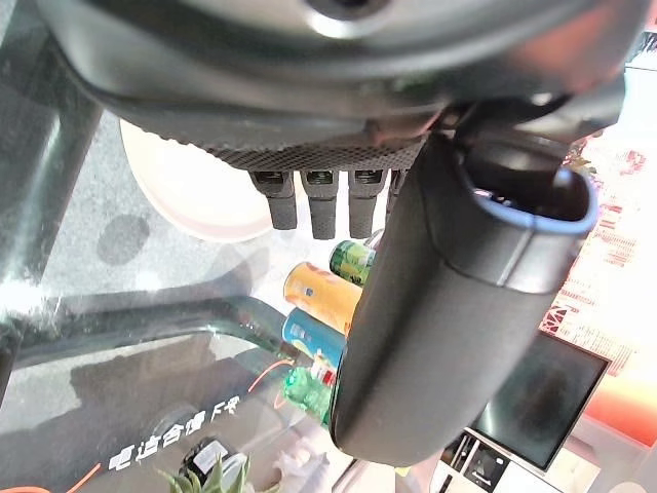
The distance from the camera to the surface at <449, 425> comes out to 7.6 cm.
The depth of the surface at <534, 80> is 4.5 cm.
The range from the camera to the surface at <394, 66> is 4.4 cm.
The distance between the lens and the surface at <425, 414> is 7.4 cm.
Between the surface at <315, 256> and the surface at <182, 370>, the more distant from the lens is the surface at <315, 256>.
The surface at <178, 373> sits 35.4 cm from the camera.
